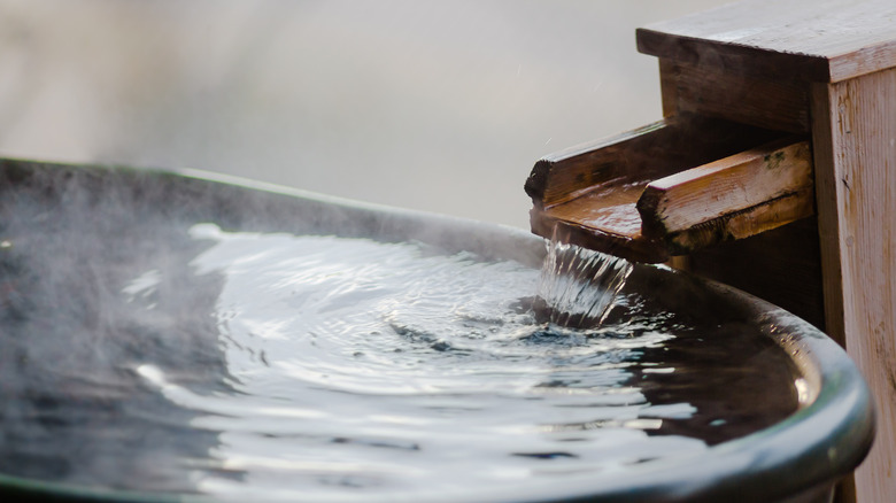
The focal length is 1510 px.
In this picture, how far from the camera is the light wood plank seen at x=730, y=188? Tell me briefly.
Somewhere near 1.46m.
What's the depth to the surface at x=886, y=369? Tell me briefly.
The camera is 1.56m from the surface at x=886, y=369.
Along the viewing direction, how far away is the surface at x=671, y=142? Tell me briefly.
Its depth is about 1.67m.
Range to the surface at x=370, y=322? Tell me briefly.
It's about 1.57m away.
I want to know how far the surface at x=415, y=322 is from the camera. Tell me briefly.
The surface at x=415, y=322 sits about 1.56m away.
